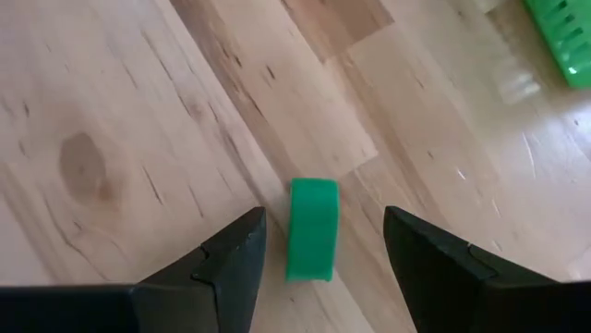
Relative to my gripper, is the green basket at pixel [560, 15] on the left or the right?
right

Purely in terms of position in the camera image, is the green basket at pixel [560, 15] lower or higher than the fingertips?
higher

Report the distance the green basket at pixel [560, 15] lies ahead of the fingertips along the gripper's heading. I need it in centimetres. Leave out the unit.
6.4

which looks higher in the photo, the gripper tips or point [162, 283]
the gripper tips

